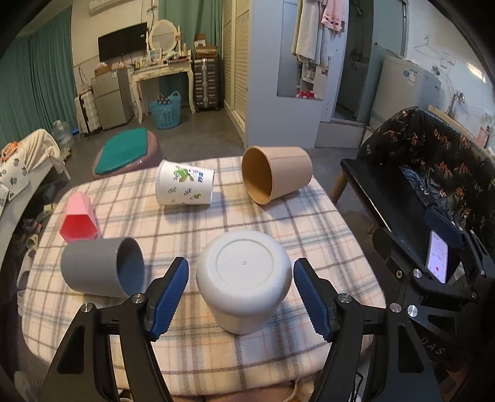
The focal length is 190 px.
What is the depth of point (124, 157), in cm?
49.4
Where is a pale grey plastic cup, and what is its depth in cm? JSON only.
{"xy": [102, 267], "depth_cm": 14.7}
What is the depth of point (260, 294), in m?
0.107
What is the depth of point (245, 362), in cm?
14.7
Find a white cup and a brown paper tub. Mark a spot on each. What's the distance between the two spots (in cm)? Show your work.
White cup: at (181, 183), depth ≈ 25.4 cm
Brown paper tub: at (274, 172), depth ≈ 24.2 cm
Offset in the image plane ≈ 12.6 cm
Depth offset = 25.4 - 24.2 = 1.2 cm
Distance = √(offset in the image plane² + depth offset²) = √(12.6² + 1.2²) = 12.7 cm
